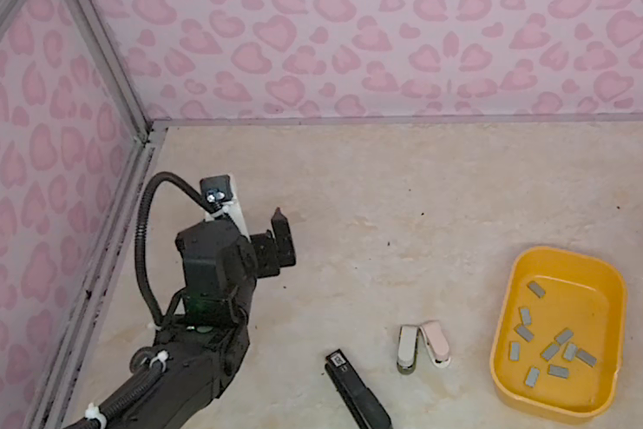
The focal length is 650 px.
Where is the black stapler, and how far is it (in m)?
(370, 413), 0.848 m
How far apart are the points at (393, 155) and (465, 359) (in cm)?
40.9
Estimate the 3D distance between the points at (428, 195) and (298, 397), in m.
0.401
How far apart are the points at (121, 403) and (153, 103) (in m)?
0.840
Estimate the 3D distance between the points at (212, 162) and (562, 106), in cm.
67.0
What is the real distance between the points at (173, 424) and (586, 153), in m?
0.858
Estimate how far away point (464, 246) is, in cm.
105.9
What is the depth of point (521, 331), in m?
0.957
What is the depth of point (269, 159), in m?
1.184
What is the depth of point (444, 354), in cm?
90.2
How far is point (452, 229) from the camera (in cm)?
107.6
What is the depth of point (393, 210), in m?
1.107
